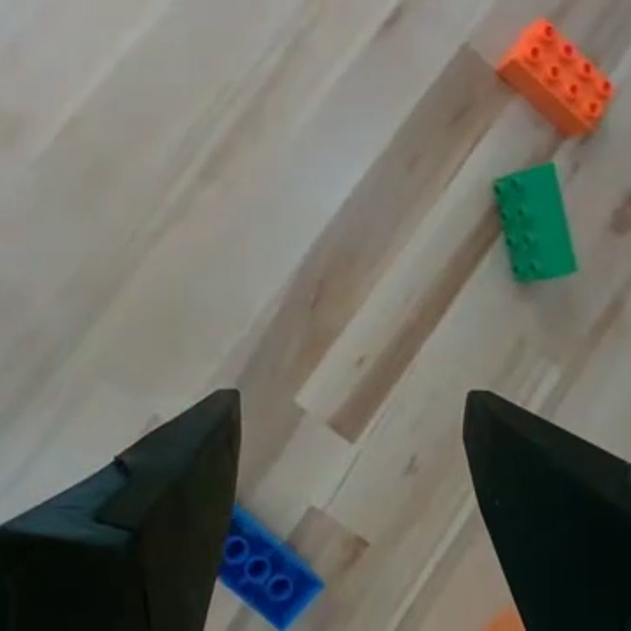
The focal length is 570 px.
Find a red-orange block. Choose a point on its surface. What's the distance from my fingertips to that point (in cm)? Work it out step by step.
Where the fingertips would meet: pixel (363, 419), depth ≈ 11.0 cm
Red-orange block: pixel (554, 76), depth ≈ 32.2 cm
Forward = object depth - fingertip depth = 32.2 - 11.0 = 21.2 cm
Right of the fingertips ≈ 13.0 cm
Down from the fingertips ≈ -15.9 cm
Straight-line distance = sqrt(forward^2 + right^2 + down^2) = sqrt(21.2^2 + 13.0^2 + (-15.9)^2) = 29.5 cm
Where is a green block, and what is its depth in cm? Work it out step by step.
Position in the image: (526, 191)
Edge pixels: (522, 171), (547, 277)
Size in pixels = sqrt((547 - 522)^2 + (277 - 171)^2) = 109 px
True size ≈ 6.0 cm
Depth = focal length * true size / size in pixels = 570 * 6.0 / 109 = 31.4 cm
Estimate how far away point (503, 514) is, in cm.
9.0
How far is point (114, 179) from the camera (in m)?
0.282
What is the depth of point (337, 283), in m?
0.313
